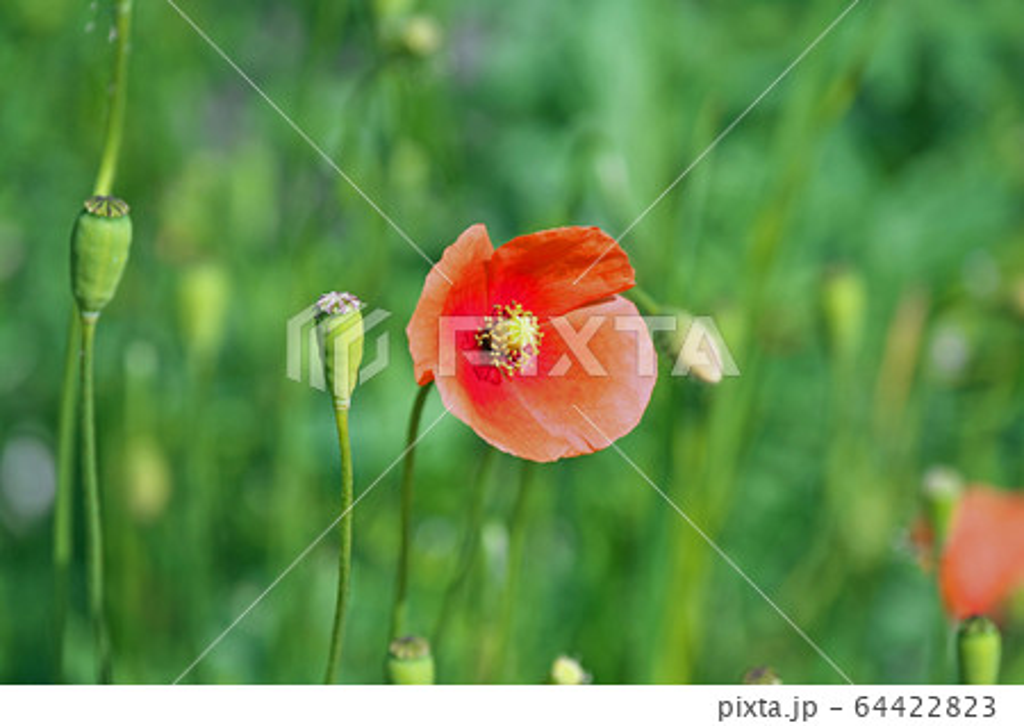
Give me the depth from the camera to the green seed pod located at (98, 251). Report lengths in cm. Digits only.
31.1
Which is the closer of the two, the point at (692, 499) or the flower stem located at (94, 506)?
flower stem located at (94, 506)
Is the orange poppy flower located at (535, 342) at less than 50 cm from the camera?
Yes
